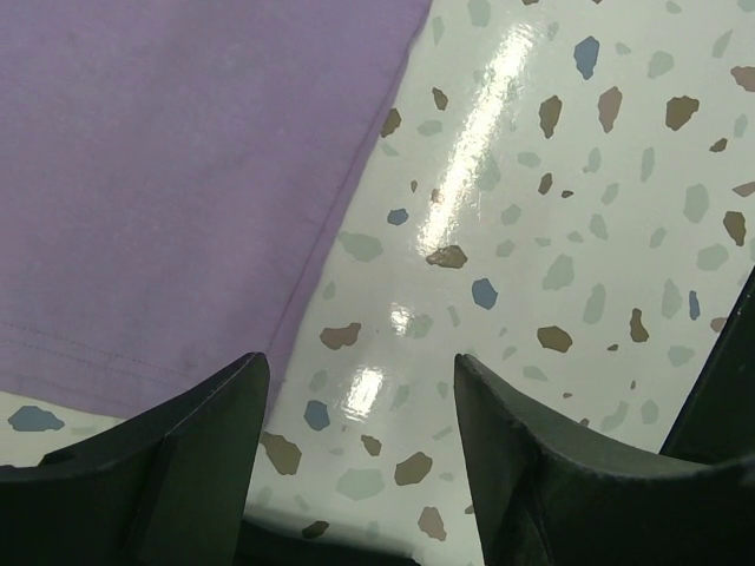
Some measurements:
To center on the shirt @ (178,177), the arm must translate left.
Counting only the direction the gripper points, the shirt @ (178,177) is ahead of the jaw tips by 8.5 cm.
